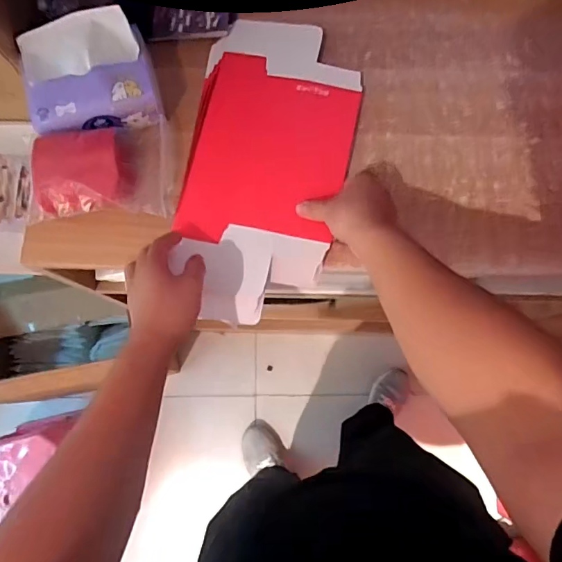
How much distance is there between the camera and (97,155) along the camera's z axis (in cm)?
48.5

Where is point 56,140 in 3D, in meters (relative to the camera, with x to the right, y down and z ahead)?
(-0.243, -0.152, 0.491)

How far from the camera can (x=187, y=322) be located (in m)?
0.401

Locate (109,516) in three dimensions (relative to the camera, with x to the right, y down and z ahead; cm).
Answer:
(-11.9, 16.3, 31.5)

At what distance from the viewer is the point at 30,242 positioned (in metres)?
0.526

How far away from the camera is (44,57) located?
1.592 feet

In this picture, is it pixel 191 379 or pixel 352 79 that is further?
pixel 191 379

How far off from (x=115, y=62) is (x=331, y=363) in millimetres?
969

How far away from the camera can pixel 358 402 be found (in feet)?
4.106

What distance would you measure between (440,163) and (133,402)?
0.413 meters

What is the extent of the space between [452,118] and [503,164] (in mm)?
79

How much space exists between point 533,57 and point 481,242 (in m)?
0.240

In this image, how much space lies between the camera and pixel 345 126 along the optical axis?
1.735ft

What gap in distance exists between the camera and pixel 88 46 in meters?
0.482

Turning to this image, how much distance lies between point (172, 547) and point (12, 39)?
1.180 m

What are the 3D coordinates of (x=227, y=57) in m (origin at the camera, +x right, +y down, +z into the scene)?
(-0.064, -0.271, 0.550)

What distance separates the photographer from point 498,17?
557 millimetres

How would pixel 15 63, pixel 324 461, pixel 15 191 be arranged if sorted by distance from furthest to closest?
pixel 324 461 > pixel 15 191 > pixel 15 63

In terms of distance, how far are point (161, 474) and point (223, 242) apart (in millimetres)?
959

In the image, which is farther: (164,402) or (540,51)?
(164,402)

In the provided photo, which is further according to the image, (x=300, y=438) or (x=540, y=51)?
(x=300, y=438)

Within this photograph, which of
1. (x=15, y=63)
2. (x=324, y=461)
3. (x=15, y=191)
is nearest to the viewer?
(x=15, y=63)

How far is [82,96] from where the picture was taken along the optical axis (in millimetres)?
486
